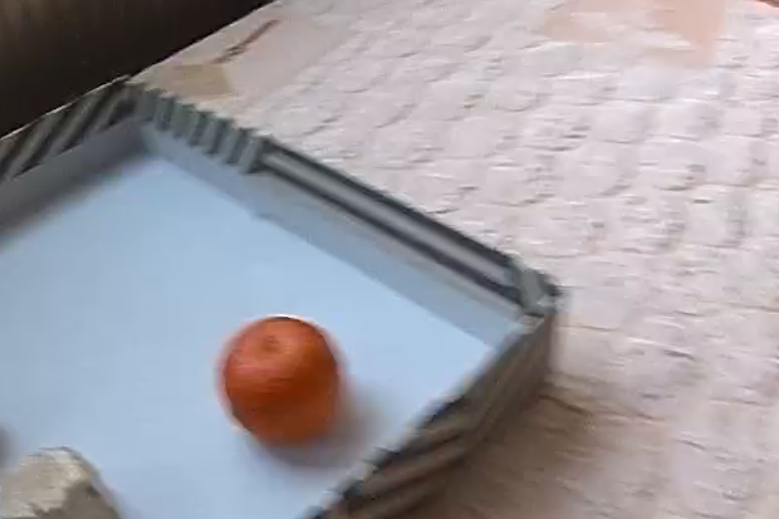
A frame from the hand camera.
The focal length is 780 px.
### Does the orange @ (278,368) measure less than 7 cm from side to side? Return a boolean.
true

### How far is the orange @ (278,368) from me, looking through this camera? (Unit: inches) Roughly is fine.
8 in

